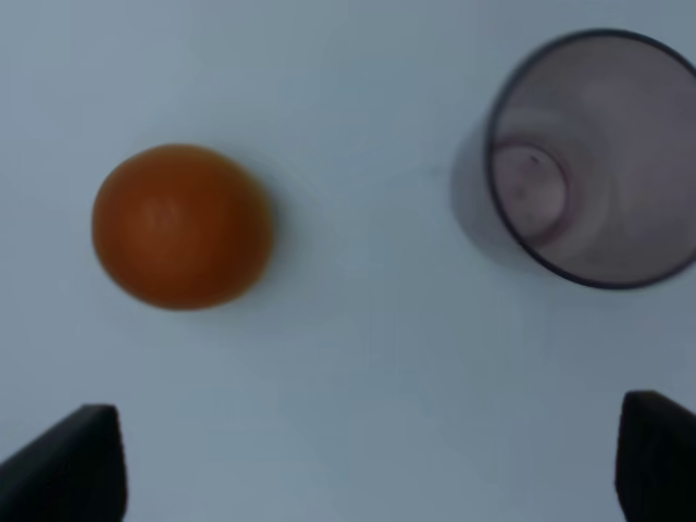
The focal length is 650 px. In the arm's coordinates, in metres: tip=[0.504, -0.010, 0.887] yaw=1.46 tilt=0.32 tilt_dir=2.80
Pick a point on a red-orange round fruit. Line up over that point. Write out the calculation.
Red-orange round fruit: pixel (182, 220)
Where the gripper would land: (327, 305)
Error right in the picture ≈ -0.052 m
Error up in the picture ≈ 0.039 m
Picture right, in the arm's axes = (cos(yaw), sin(yaw)) = (cos(1.46), sin(1.46)) = (0.111, 0.994)
Picture up, in the arm's axes = (-sin(yaw), cos(yaw)) = (-0.994, 0.111)
Move = error right · picture right + error up · picture up = -0.052 · (0.111, 0.994) + 0.039 · (-0.994, 0.111) = (-0.045, -0.047) m
New position = tip + move = (0.504, -0.010) + (-0.045, -0.047) = (0.459, -0.057) m
Distance to move = √((-0.045)² + (-0.047)²) = 0.065 m
Lined up before the move (within 0.02 m)? 0.065 ≥ 0.02, so no
